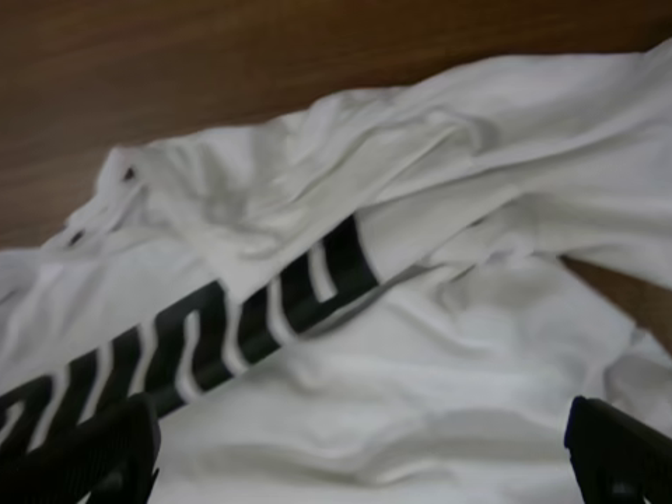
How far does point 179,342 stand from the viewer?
26.2 centimetres

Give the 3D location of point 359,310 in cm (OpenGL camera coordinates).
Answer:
(1.3, -3.1, -23.9)

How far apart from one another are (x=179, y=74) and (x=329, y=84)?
9.7cm

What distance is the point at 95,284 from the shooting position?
0.958 ft

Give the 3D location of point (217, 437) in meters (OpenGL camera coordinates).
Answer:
(-0.065, -0.104, -0.259)

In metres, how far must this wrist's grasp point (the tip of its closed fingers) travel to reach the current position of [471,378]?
0.141

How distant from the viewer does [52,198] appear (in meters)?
0.314

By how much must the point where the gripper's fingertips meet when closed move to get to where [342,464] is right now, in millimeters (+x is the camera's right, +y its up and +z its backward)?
(-4, -77, -145)

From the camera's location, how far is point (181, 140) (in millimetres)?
282

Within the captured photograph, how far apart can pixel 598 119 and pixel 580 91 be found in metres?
0.020

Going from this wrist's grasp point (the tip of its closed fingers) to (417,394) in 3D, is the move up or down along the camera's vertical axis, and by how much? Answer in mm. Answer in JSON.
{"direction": "down", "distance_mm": 38}

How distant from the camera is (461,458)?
0.720 feet

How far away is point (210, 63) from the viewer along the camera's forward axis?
0.921 feet

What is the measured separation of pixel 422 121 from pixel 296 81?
0.268ft

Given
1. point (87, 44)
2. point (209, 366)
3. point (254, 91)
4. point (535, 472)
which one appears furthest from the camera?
point (87, 44)

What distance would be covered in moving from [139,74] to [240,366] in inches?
7.63

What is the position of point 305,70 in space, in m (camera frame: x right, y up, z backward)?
(-0.017, 0.105, -0.263)

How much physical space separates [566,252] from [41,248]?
0.321 meters

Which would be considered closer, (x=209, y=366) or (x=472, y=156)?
(x=472, y=156)

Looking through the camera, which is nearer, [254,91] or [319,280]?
[319,280]

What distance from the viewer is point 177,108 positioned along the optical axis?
0.942 ft

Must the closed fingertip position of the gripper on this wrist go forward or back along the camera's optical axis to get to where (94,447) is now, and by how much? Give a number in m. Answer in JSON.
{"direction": "back", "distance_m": 0.019}

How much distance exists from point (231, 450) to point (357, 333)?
0.099 metres

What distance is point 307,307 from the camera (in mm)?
234

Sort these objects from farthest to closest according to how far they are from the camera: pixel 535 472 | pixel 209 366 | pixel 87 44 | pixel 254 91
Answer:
1. pixel 87 44
2. pixel 254 91
3. pixel 209 366
4. pixel 535 472

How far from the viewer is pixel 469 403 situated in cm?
22.3
